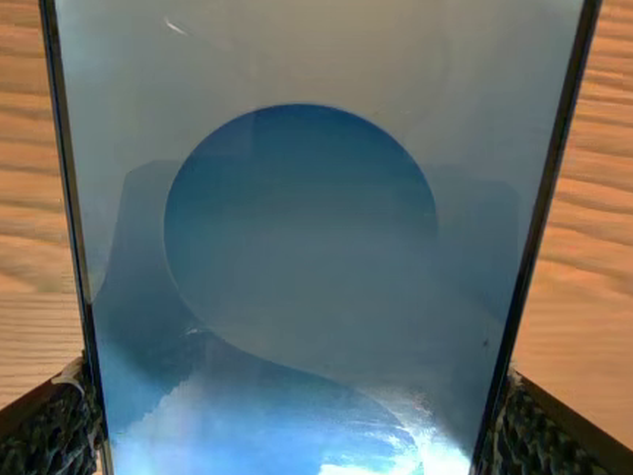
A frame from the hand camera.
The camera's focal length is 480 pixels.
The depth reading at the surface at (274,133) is 0.07 m.
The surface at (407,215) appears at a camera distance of 0.08 m.
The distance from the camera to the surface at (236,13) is 0.07 m.
